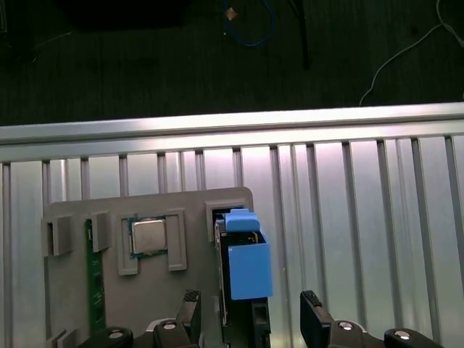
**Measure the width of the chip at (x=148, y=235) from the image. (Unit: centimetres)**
3.2

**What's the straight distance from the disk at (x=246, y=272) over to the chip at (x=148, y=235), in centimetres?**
16.3

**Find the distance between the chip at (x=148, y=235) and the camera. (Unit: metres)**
0.276

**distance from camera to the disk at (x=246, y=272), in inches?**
5.5

